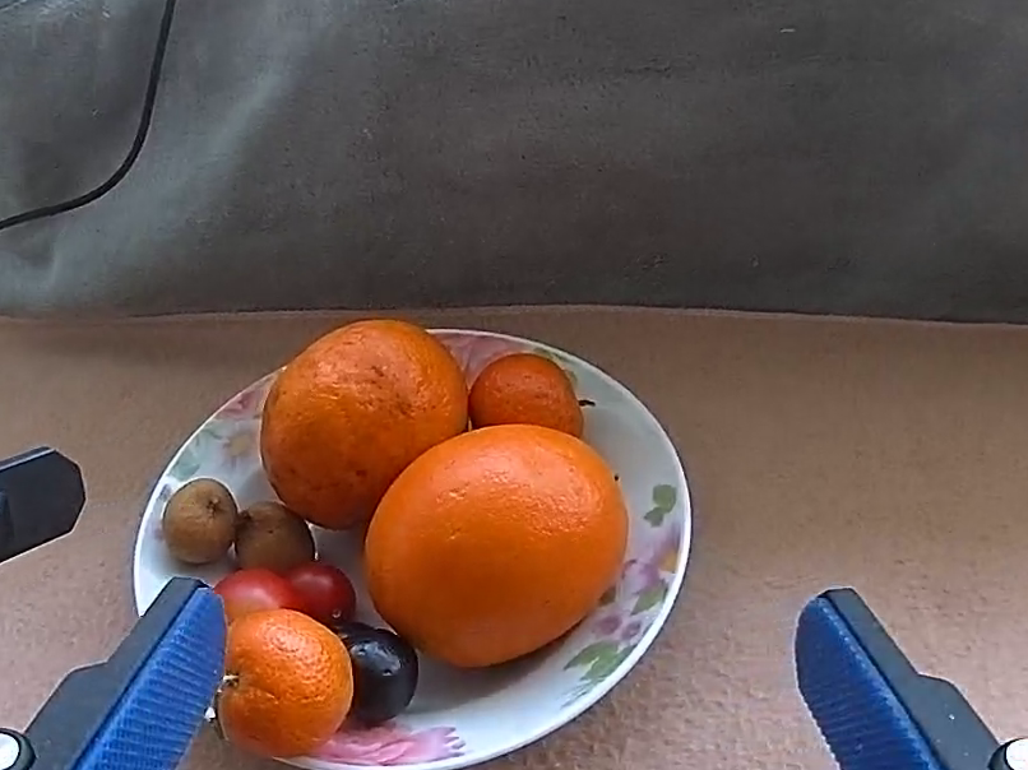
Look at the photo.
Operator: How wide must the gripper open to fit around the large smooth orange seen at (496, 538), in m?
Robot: Close to 0.07 m.
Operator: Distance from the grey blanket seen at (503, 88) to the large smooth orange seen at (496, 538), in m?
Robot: Approximately 0.16 m.
